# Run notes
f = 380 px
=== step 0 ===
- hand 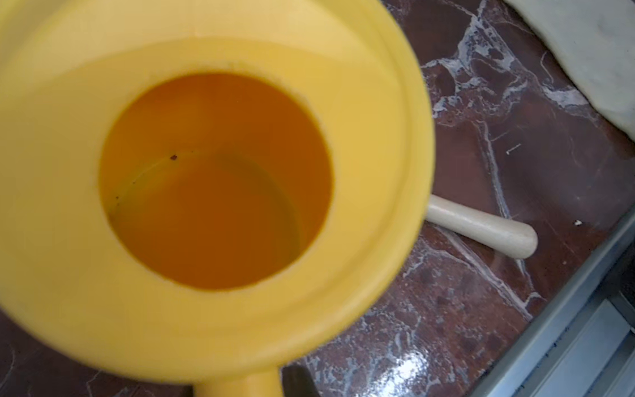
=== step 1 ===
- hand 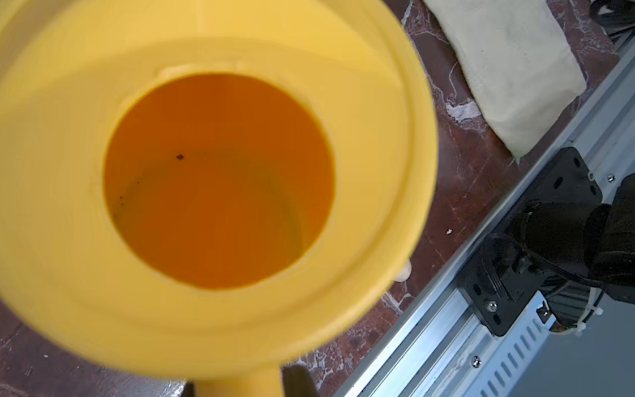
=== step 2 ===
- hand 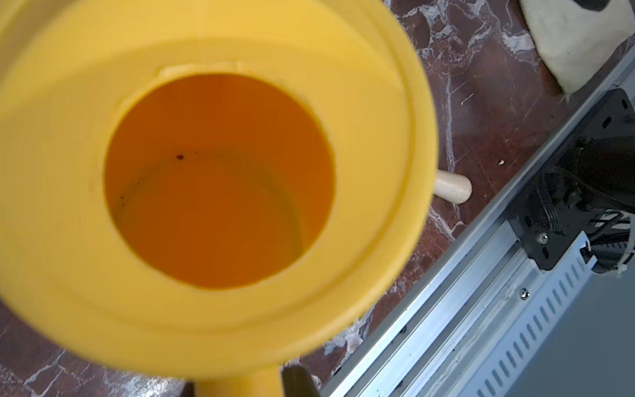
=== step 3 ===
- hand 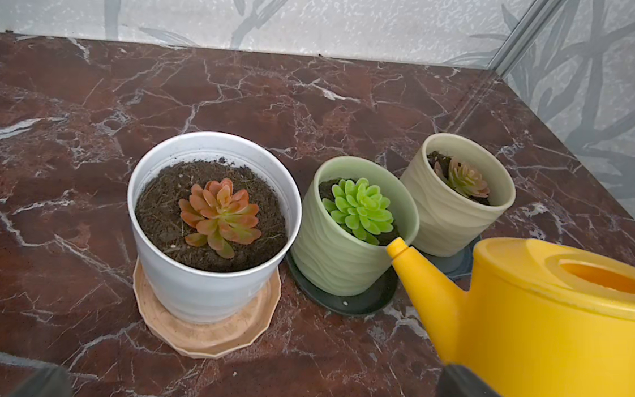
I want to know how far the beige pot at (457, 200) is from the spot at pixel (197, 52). Around 42.3 centimetres, point to point.
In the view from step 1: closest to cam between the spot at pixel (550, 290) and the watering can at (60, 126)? That would be the watering can at (60, 126).
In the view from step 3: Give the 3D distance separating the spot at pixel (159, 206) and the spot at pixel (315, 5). 50.1 centimetres or so.
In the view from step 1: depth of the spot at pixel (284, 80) 6.6 centimetres from the camera.
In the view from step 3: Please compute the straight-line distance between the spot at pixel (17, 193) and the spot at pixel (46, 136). It comes to 7.9 centimetres.
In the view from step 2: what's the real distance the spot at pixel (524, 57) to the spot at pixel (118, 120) 43.3 centimetres or so.
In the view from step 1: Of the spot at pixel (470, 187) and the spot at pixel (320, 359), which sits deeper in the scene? Probably the spot at pixel (470, 187).
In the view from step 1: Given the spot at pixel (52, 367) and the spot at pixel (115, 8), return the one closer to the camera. the spot at pixel (115, 8)
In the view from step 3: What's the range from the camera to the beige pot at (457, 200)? Its depth is about 41.1 centimetres.
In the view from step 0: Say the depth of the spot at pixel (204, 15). Estimated at 6.3 centimetres.
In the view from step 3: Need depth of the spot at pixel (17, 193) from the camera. 33.4 centimetres, roughly.
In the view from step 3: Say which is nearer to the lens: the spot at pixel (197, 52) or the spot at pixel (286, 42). The spot at pixel (197, 52) is closest.
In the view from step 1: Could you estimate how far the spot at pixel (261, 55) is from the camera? Around 6.5 centimetres.
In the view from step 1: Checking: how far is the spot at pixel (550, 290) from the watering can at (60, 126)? 48.8 centimetres or so.
